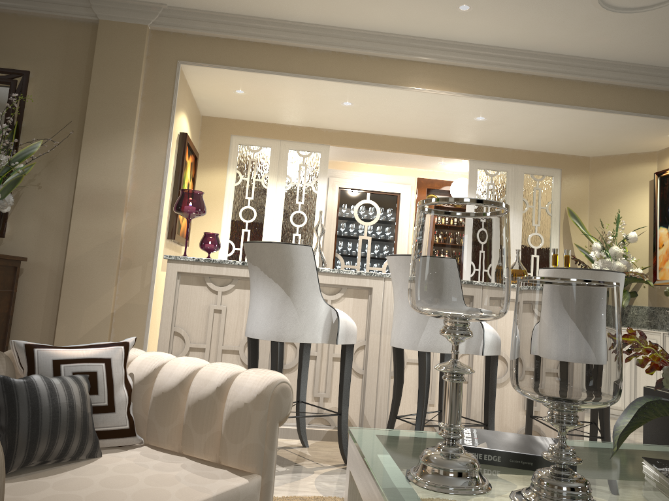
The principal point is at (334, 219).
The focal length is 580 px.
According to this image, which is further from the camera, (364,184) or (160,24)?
(364,184)

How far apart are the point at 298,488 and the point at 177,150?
229 cm

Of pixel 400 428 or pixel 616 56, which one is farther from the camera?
pixel 616 56

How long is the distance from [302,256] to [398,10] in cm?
171

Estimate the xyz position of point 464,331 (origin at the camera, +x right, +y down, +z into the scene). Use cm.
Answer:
(32, 27, 142)

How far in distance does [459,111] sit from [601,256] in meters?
1.83

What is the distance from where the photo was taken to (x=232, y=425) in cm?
127

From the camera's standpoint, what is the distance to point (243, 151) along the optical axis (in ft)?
15.2

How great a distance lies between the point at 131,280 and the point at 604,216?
3.70 meters

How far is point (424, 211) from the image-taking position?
1.44m

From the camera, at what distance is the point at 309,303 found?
7.95 feet

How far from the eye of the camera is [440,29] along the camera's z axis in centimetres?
353

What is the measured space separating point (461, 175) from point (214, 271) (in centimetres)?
402

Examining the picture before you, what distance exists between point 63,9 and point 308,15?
57.6 inches

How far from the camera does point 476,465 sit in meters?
1.37

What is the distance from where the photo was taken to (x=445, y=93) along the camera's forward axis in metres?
3.69

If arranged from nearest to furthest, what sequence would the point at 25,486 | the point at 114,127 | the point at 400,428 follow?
the point at 25,486 < the point at 400,428 < the point at 114,127

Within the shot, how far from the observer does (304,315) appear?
7.90 feet

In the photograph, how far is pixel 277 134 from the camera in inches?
183

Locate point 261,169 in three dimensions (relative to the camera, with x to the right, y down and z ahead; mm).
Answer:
(-587, -397, 4622)

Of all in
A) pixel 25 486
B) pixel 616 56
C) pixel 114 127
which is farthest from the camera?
pixel 616 56

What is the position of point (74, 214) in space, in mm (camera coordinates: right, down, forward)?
(-1490, -30, 3311)

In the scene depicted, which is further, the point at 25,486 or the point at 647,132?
the point at 647,132
